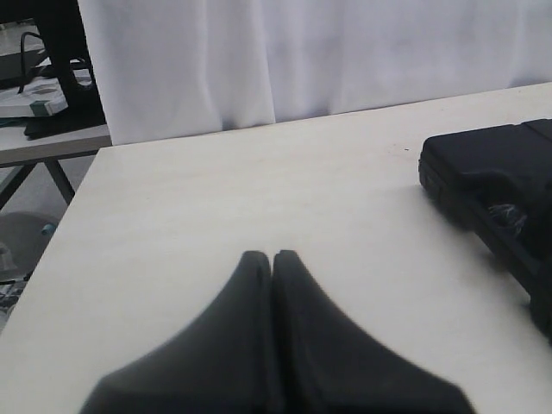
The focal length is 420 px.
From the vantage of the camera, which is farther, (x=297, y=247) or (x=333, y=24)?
(x=333, y=24)

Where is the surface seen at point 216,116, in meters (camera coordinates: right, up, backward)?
(-0.092, 0.115, -0.678)

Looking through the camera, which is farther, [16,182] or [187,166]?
[16,182]

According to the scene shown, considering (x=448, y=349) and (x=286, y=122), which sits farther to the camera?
(x=286, y=122)

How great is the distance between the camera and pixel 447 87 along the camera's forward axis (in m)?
0.70

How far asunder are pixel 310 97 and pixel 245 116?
10.8 centimetres

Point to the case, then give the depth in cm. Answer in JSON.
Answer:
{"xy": [492, 172], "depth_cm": 38.7}

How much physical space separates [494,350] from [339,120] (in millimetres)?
439

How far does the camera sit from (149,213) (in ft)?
1.66

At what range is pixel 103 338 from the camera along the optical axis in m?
0.35

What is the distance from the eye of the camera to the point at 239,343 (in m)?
0.07

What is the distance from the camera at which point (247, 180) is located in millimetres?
549

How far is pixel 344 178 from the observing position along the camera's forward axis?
0.53 m

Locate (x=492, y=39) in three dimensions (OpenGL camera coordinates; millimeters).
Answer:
(336, 229, -663)

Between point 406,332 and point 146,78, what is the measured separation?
0.50 meters

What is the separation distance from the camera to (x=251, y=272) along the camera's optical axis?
0.10 meters

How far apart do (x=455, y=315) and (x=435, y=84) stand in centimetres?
46.4

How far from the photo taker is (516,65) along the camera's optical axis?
2.285 ft
